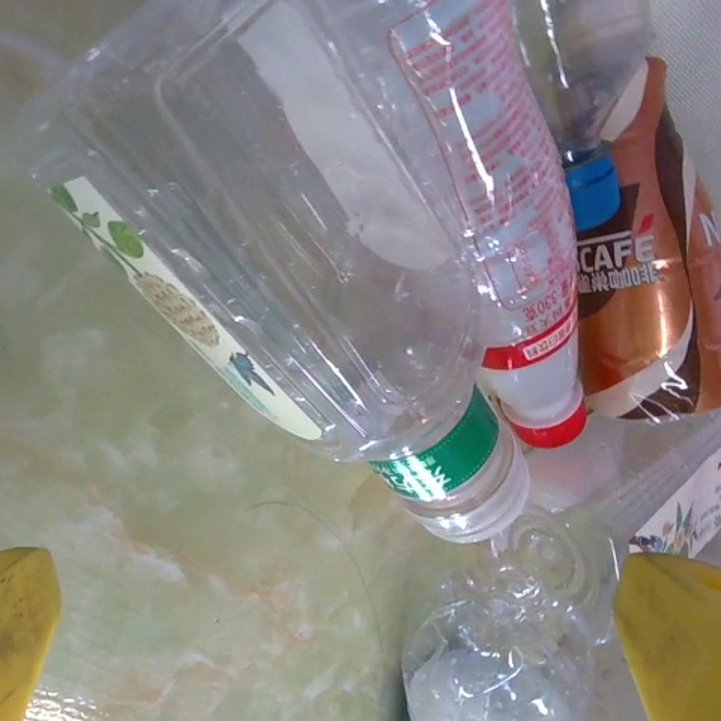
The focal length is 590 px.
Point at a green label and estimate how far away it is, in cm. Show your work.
Position in the image: (430, 473)
Endpoints: (395, 489), (496, 418)
Size in the image = sqrt((496 - 395)**2 + (489 - 418)**2) = 123 px
Physical size ~ 3.4 cm
Distance = focal length * physical size / size in the image = 590 * 3.4 / 123 = 16.3 cm
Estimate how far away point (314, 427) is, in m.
0.134
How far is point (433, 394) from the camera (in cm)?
14.2
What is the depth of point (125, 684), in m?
0.158
